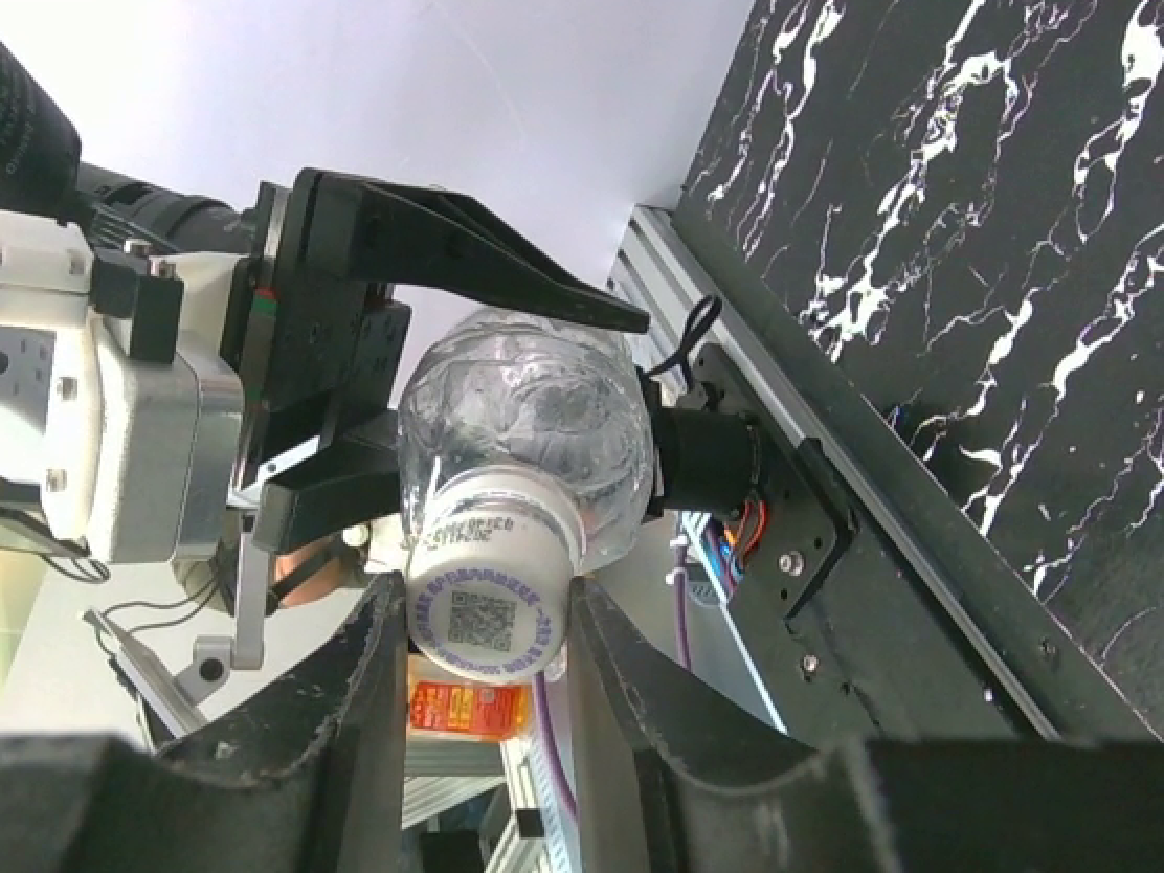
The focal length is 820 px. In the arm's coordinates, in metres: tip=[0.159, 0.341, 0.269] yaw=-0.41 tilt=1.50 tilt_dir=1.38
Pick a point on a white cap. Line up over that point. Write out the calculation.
White cap: at (497, 557)
Spot straight below the gripper: right of the picture
Error right in the picture ≈ 0.015 m (as if seen from straight overhead; perspective puts the point's pixel left of the landing spot)
Error up in the picture ≈ 0.000 m
Picture right, in the arm's axes = (cos(yaw), sin(yaw)) = (cos(-0.41), sin(-0.41)) = (0.917, -0.399)
Picture up, in the arm's axes = (-sin(yaw), cos(yaw)) = (0.399, 0.917)
Move = error right · picture right + error up · picture up = 0.015 · (0.917, -0.399) + 0.000 · (0.399, 0.917) = (0.014, -0.006) m
New position = tip + move = (0.159, 0.341) + (0.014, -0.006) = (0.173, 0.335) m
Length of the move = √(0.014² + (-0.006)²) = 0.015 m
Lined up to begin with (within 0.02 m)? 0.015 < 0.02, so yes
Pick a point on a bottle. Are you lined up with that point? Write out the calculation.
Bottle: at (524, 413)
Spot straight below the gripper: right of the picture
Error right in the picture ≈ -0.005 m
Error up in the picture ≈ 0.042 m
Picture right, in the arm's axes = (cos(yaw), sin(yaw)) = (cos(-0.41), sin(-0.41)) = (0.917, -0.399)
Picture up, in the arm's axes = (-sin(yaw), cos(yaw)) = (0.399, 0.917)
Move = error right · picture right + error up · picture up = -0.005 · (0.917, -0.399) + 0.042 · (0.399, 0.917) = (0.012, 0.041) m
New position = tip + move = (0.159, 0.341) + (0.012, 0.041) = (0.171, 0.382) m
Length of the move = √(0.012² + 0.041²) = 0.043 m
Lined up (within 0.02 m)? 0.043 ≥ 0.02, so no
